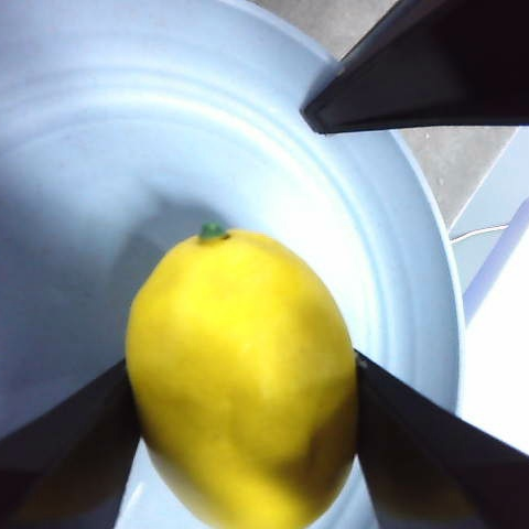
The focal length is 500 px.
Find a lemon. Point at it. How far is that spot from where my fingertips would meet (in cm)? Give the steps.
Where the fingertips would meet: at (244, 366), depth ≈ 13.3 cm
Lemon: at (240, 357), depth ≈ 9.7 cm
Forward = object depth - fingertip depth = 9.7 - 13.3 = -3.6 cm
Right of the fingertips ≈ -0.1 cm
Down from the fingertips ≈ -0.9 cm
Straight-line distance = √(forward² + right² + down²) = √((-3.6)² + (-0.1)² + (-0.9)²) = 3.7 cm
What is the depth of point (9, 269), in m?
0.147
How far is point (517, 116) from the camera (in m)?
0.109
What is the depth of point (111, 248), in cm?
15.8
